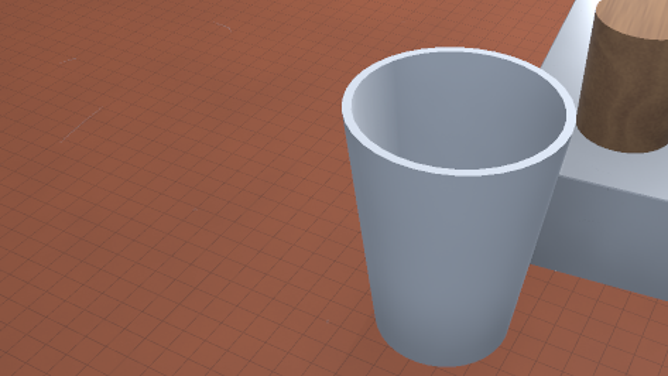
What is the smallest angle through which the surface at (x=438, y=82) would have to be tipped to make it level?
83°
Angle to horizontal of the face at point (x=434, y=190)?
83°
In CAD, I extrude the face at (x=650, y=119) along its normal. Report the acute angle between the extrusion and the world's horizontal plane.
0°
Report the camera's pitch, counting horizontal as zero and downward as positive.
38°
